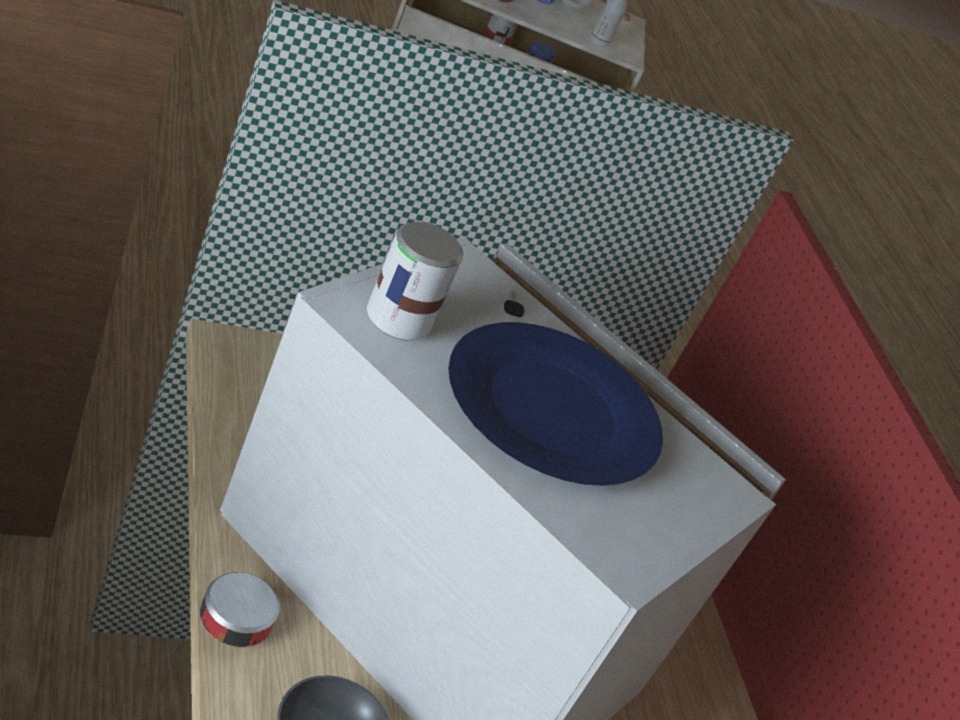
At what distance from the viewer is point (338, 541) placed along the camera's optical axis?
1508 millimetres

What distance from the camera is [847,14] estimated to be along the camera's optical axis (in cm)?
635.3

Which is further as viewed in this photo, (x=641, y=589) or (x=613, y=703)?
(x=613, y=703)

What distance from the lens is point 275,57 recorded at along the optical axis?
1.640m

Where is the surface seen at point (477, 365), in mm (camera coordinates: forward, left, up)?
(1436, 3, -6)

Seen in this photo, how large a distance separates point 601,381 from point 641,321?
559 millimetres

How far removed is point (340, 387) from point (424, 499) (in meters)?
0.151

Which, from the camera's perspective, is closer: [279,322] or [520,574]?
[520,574]

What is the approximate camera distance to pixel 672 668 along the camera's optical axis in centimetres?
171.9

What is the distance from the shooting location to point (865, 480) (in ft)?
5.443

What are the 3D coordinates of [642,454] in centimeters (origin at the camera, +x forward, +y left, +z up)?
(142.1, -17.2, -10.0)

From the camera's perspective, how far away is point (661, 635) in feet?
4.856

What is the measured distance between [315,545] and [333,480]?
0.099m

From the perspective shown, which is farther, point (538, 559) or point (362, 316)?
point (362, 316)

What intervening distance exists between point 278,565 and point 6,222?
2.396 feet

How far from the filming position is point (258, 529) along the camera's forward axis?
1598mm

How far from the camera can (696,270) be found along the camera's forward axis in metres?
1.991

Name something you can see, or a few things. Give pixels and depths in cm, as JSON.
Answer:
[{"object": "key", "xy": [513, 306], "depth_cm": 155.7}]
